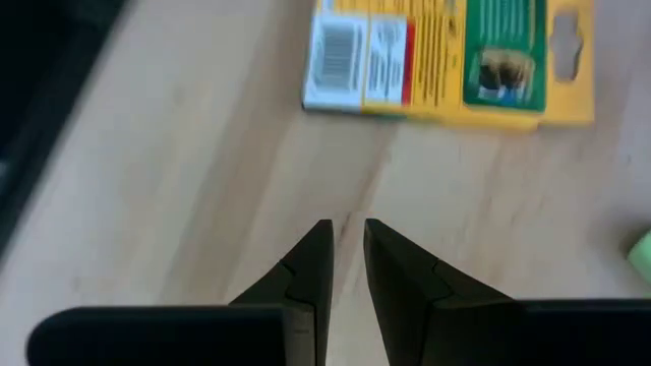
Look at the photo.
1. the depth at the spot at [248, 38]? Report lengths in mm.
151 mm
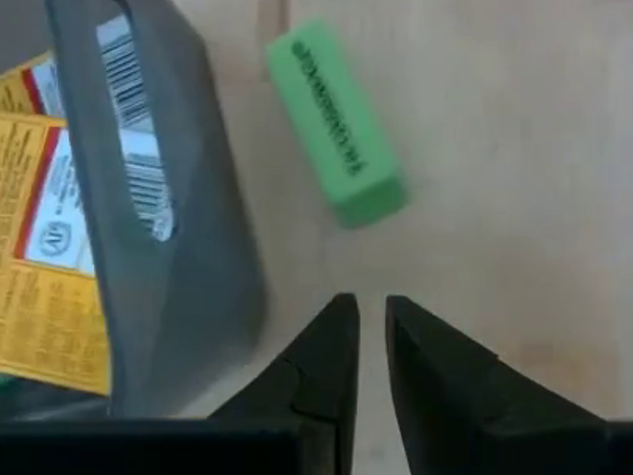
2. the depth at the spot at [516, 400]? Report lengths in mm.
63 mm
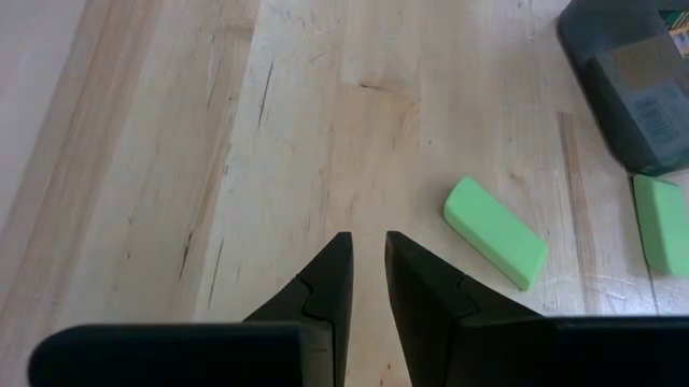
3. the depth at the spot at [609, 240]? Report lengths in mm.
184 mm
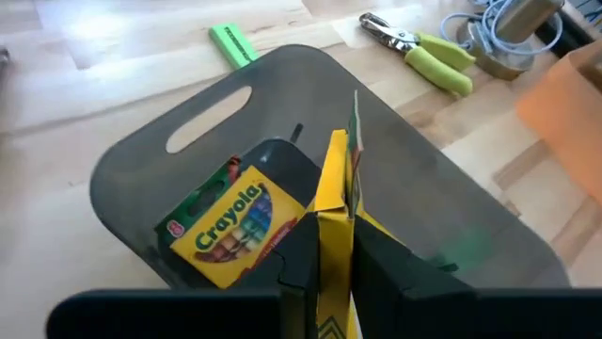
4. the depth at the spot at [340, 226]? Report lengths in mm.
86 mm
